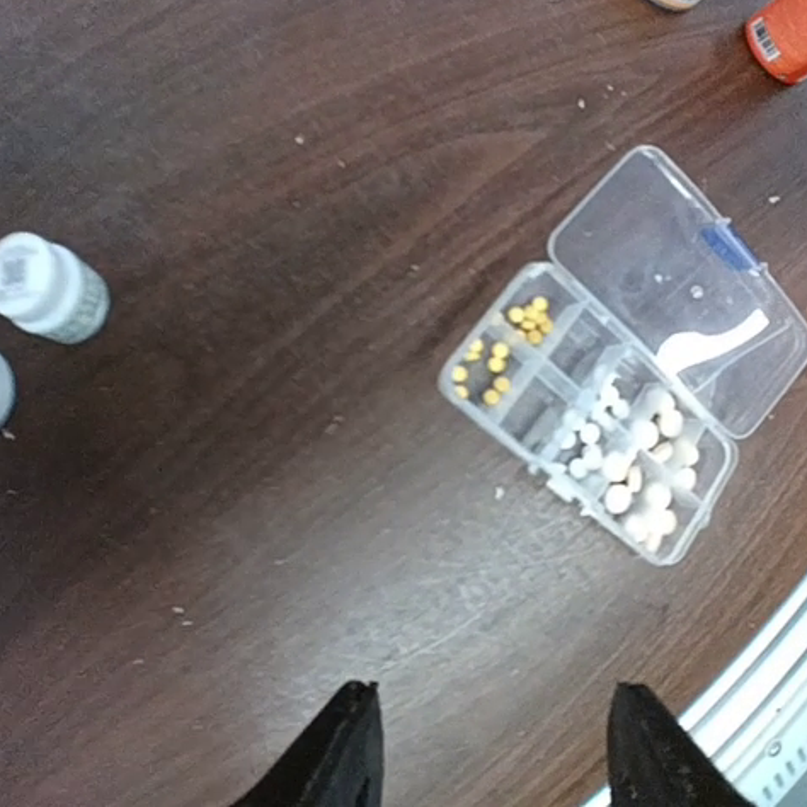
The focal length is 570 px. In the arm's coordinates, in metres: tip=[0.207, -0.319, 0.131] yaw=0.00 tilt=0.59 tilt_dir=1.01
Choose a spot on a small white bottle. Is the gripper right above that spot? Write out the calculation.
Small white bottle: at (34, 280)
Spot straight below the gripper: (387, 576)
Gap right in the picture ≈ -0.117 m
Gap up in the picture ≈ 0.094 m
Picture right, in the arm's axes = (cos(yaw), sin(yaw)) = (cos(0.00), sin(0.00)) = (1.000, 0.000)
Picture up, in the arm's axes = (-sin(yaw), cos(yaw)) = (0.000, 1.000)
Move = gap right * picture right + gap up * picture up = -0.117 * (1.000, 0.000) + 0.094 * (0.000, 1.000) = (-0.117, 0.094) m
Goal = tip + move = (0.207, -0.319) + (-0.117, 0.094) = (0.090, -0.225) m
Distance to move = sqrt((-0.117)^2 + 0.094^2) = 0.150 m
Lined up (within 0.02 m)? 0.150 >= 0.02, so no
